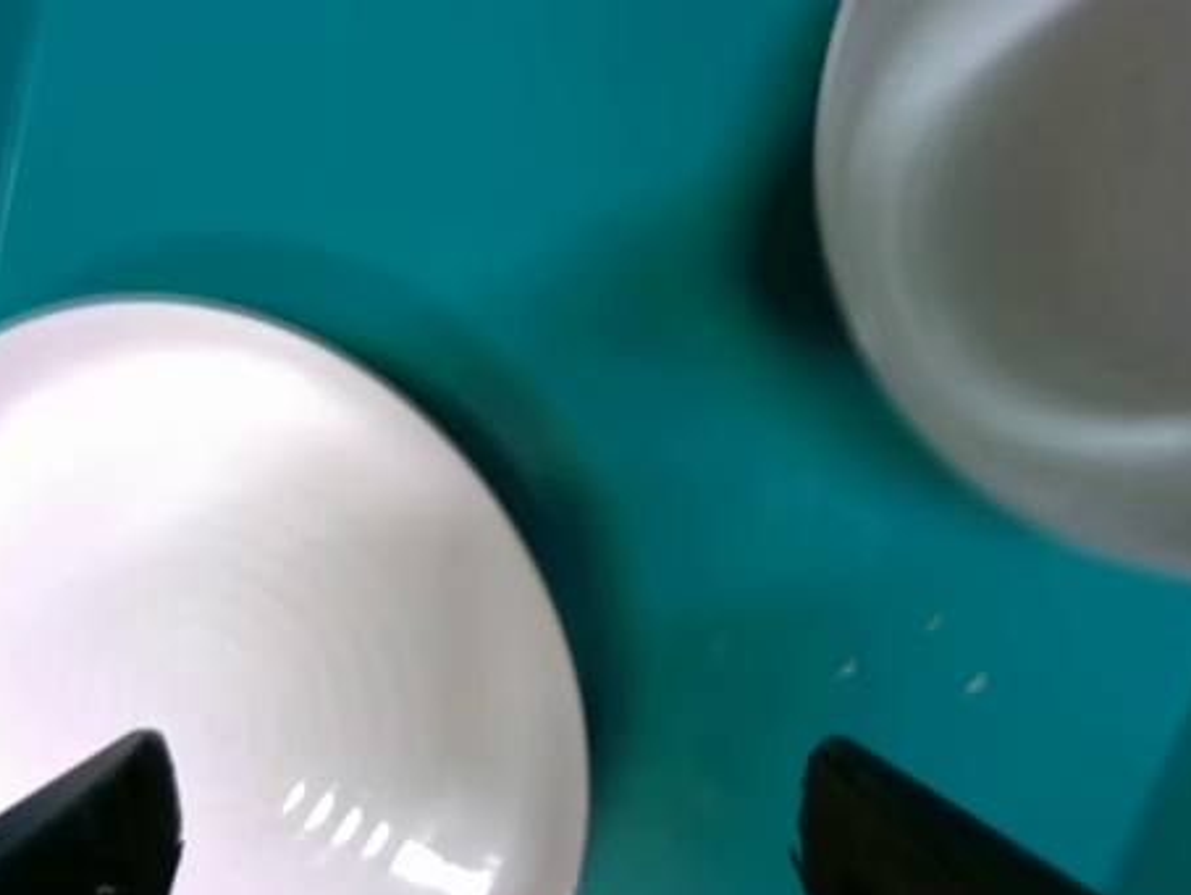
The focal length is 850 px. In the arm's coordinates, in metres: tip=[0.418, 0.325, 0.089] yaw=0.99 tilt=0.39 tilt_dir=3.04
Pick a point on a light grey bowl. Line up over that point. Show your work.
Light grey bowl: at (1074, 263)
Spot straight below the gripper: (557, 616)
Offset right in the picture: about 0.095 m
Offset up in the picture: about 0.068 m
Picture right, in the arm's axes = (cos(yaw), sin(yaw)) = (cos(0.99), sin(0.99)) = (0.549, 0.836)
Picture up, in the arm's axes = (-sin(yaw), cos(yaw)) = (-0.836, 0.549)
Move = offset right * picture right + offset up * picture up = 0.095 * (0.549, 0.836) + 0.068 * (-0.836, 0.549) = (-0.005, 0.117) m
Goal = tip + move = (0.418, 0.325) + (-0.005, 0.117) = (0.413, 0.442) m
Distance to move = sqrt((-0.005)^2 + 0.117^2) = 0.117 m
Lined up already (within 0.02 m)? 0.117 >= 0.02, so no
